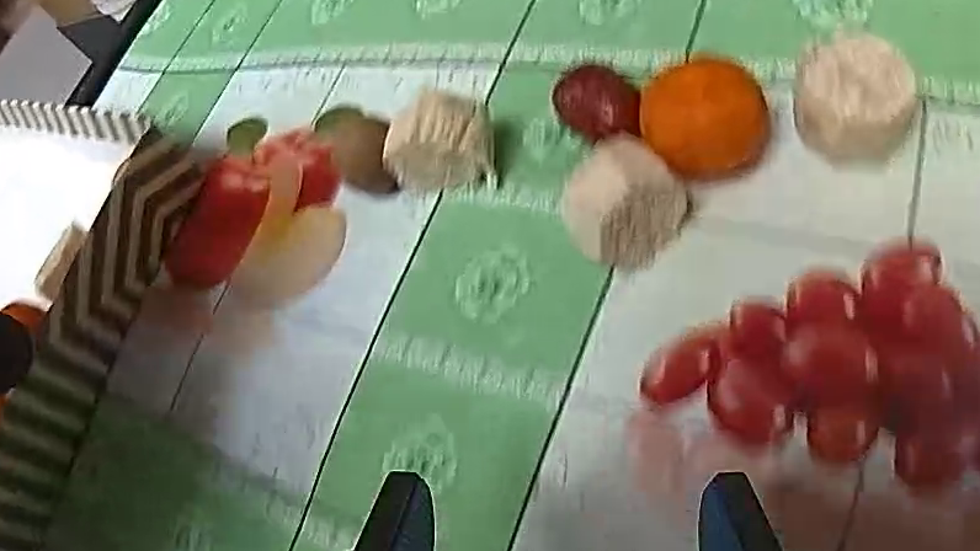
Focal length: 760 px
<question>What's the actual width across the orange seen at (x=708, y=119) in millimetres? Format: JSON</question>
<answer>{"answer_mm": 30}</answer>
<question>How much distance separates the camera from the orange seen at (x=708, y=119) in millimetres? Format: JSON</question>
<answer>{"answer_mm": 168}</answer>
